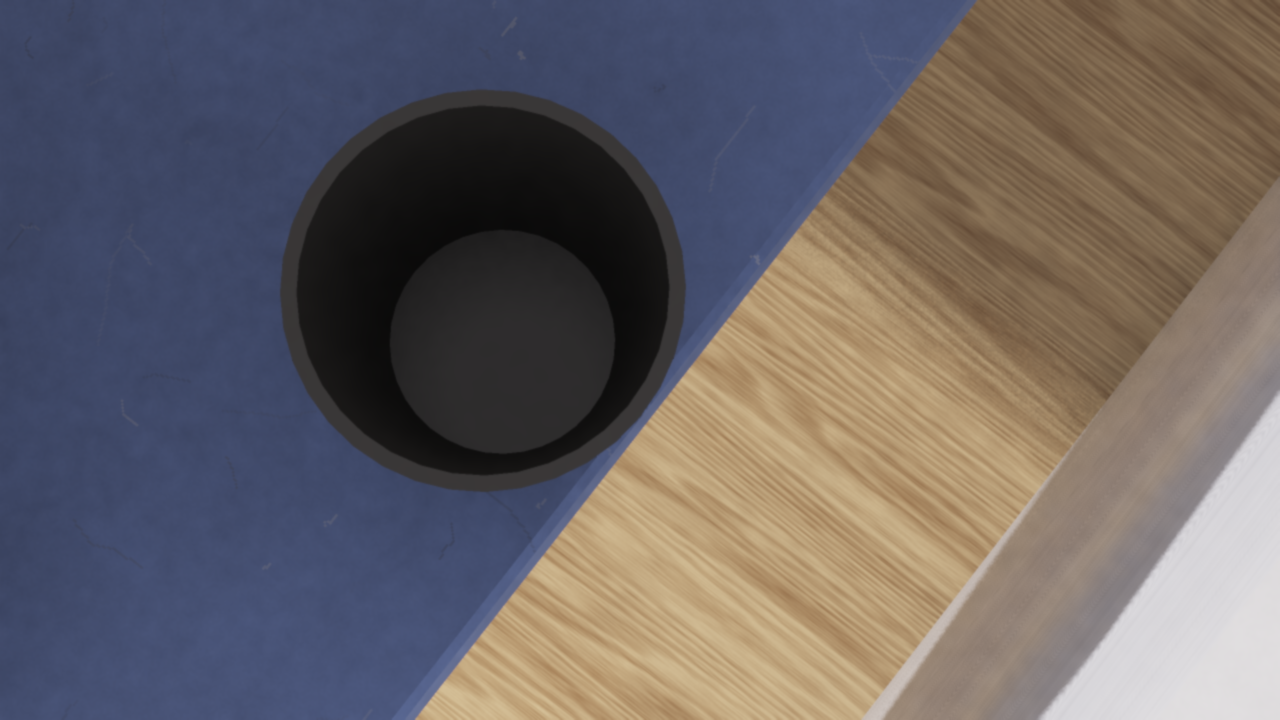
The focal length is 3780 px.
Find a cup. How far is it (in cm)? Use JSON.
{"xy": [482, 290], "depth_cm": 77.1}
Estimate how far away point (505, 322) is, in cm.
77.0
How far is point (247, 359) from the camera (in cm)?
77.3
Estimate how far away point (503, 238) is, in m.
0.772
